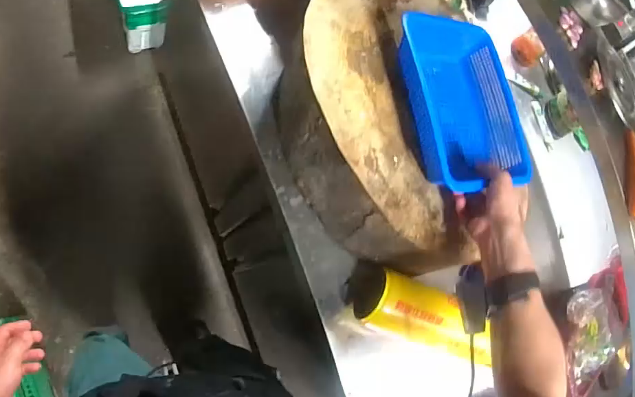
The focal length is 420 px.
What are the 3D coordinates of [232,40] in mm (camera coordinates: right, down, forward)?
(-149, -288, 721)

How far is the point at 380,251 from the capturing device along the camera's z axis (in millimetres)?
633

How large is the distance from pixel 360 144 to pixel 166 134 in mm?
1083

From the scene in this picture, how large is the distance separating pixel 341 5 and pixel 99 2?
1.337 m

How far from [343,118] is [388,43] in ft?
0.586

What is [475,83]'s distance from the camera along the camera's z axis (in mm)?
672

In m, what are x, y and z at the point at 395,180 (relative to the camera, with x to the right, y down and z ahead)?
(0.108, -0.022, 0.577)

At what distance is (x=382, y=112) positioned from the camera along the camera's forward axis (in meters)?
0.599

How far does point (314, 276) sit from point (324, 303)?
0.049m

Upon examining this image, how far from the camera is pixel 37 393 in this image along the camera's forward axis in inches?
35.54

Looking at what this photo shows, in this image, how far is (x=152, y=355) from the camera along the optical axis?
1248 millimetres

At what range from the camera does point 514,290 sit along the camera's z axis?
45.8 centimetres

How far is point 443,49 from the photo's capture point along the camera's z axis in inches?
26.32

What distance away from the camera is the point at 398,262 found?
0.639 meters

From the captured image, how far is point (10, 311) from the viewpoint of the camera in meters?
1.146

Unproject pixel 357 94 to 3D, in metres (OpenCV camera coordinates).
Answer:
(0.059, -0.143, 0.586)
